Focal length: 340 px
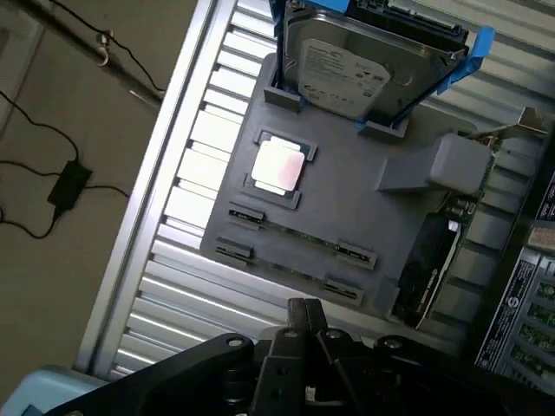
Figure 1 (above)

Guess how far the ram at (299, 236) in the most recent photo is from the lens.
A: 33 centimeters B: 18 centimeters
A
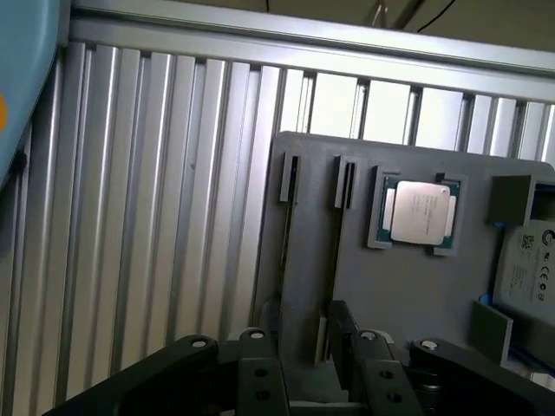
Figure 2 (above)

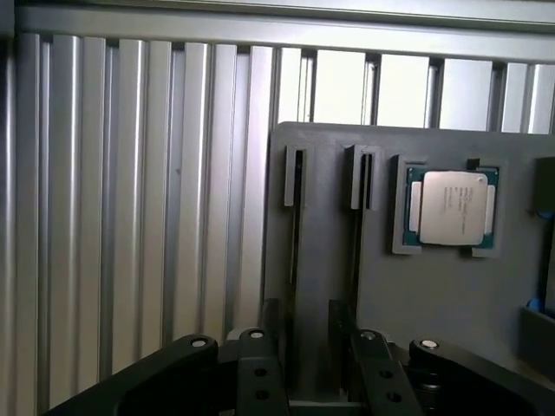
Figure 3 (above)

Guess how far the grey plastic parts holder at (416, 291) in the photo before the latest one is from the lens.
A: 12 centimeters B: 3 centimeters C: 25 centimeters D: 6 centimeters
C
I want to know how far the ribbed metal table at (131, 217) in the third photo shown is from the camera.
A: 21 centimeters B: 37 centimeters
A
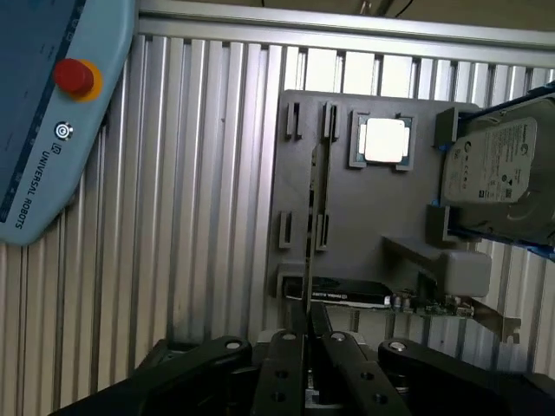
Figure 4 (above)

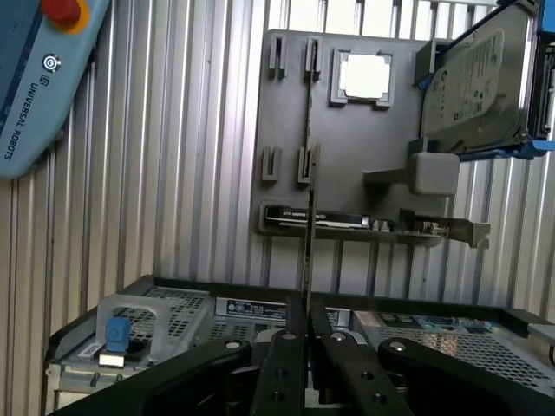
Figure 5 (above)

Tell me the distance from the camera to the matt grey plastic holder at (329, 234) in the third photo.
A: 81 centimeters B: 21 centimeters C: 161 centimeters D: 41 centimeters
B
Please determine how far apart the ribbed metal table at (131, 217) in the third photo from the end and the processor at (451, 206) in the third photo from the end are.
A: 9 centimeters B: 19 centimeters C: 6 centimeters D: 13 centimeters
B
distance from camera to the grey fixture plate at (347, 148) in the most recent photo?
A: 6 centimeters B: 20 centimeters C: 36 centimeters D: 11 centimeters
C
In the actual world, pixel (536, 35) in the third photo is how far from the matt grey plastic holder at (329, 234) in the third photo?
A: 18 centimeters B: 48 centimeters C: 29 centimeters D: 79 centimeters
A
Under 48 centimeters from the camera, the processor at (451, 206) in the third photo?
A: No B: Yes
B
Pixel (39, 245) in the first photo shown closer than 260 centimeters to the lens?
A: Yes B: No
A
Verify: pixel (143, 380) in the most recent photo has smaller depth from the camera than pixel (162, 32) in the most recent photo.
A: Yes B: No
A
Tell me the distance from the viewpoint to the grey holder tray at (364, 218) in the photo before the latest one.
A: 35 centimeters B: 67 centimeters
A
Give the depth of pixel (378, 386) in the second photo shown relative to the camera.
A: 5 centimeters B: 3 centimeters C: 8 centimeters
C
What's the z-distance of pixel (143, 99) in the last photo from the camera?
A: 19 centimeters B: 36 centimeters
B
